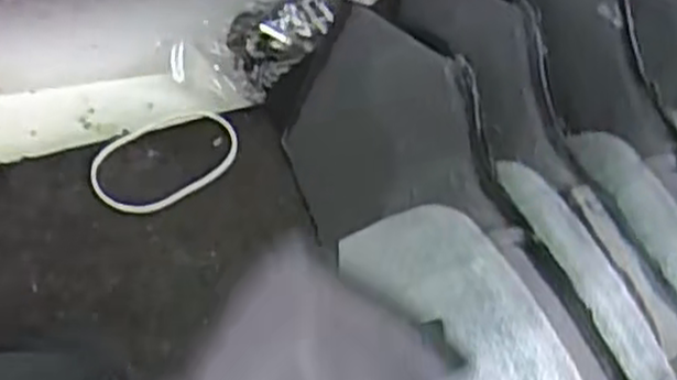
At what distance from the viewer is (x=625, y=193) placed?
29.2 cm

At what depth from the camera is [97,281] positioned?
313 millimetres

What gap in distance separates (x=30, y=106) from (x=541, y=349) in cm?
26.5

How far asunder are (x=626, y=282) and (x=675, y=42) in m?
0.152

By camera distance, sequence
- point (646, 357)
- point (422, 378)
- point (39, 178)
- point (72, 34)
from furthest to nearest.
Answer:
1. point (72, 34)
2. point (39, 178)
3. point (646, 357)
4. point (422, 378)

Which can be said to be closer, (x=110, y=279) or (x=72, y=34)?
(x=110, y=279)

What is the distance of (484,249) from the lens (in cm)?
26.6

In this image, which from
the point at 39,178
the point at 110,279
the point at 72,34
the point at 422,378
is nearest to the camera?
the point at 422,378

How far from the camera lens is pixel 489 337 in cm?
24.8

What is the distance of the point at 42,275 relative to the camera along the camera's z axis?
1.030ft

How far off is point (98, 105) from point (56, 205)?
7.2cm

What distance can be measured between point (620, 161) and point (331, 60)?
0.126 meters

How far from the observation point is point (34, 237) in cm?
32.6

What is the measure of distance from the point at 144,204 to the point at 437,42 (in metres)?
0.136

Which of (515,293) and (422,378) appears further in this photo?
(515,293)

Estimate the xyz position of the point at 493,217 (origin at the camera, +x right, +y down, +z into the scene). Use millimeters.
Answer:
(49, 9, 275)

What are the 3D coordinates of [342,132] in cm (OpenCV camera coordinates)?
(0.2, -2.3, 34.2)

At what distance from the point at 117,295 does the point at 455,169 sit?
0.132m

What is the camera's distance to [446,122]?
1.047 feet

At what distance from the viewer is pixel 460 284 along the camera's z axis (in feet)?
0.855

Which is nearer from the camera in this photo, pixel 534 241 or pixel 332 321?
pixel 332 321

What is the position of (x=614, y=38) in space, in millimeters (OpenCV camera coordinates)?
(104, -58, 327)

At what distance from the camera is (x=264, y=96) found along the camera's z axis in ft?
1.243
